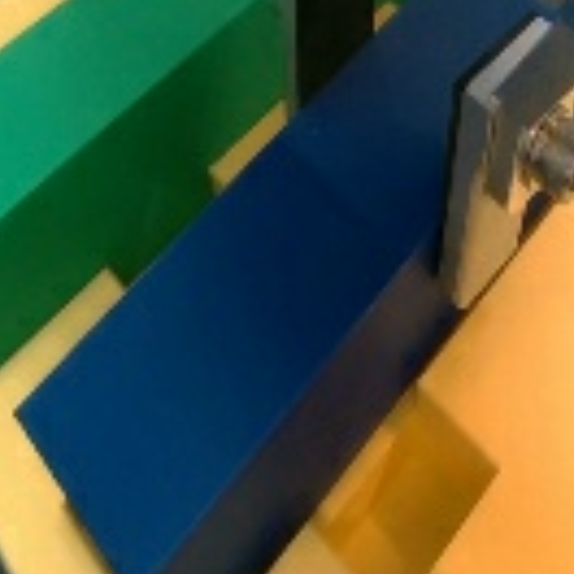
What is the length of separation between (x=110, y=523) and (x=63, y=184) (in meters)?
0.069

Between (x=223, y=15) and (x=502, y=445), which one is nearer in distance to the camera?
(x=502, y=445)

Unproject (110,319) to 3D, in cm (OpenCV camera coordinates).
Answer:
(-3.0, 0.4, 12.1)

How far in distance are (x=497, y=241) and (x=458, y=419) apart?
0.108 feet

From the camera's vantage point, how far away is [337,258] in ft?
0.408

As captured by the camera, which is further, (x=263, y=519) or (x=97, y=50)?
(x=97, y=50)

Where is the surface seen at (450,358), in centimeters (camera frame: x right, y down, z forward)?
(3.6, 1.2, 14.7)

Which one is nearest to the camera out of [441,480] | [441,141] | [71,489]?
[71,489]

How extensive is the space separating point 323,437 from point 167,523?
0.033 meters

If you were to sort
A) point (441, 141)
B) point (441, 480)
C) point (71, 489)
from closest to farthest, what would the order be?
point (71, 489)
point (441, 141)
point (441, 480)

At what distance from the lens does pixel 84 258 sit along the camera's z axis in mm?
167

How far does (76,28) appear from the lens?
172 mm

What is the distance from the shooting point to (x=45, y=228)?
0.511ft

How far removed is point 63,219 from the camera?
0.158m

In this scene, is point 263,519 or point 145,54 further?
point 145,54

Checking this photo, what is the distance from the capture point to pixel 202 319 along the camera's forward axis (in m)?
0.120

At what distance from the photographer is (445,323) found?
0.147m

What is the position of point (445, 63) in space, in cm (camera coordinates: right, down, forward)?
(3.4, -3.6, 14.4)

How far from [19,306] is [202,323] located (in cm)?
6.1

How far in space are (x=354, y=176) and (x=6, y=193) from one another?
0.074 metres

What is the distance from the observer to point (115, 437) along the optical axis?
0.112 meters

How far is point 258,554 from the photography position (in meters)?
0.127

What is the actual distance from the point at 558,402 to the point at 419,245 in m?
0.043
